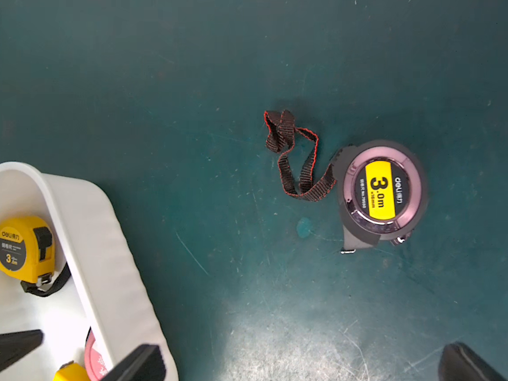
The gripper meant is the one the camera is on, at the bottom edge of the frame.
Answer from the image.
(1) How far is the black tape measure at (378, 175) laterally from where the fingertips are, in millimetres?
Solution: Right by 54 mm.
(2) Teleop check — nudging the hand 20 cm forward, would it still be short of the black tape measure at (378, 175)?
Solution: No.
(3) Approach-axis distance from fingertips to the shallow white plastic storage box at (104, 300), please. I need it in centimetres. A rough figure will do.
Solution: Approximately 10 cm.
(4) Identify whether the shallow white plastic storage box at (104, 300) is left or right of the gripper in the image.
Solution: Left.
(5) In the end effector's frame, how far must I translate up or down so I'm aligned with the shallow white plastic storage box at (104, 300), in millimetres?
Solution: Down by 76 mm.
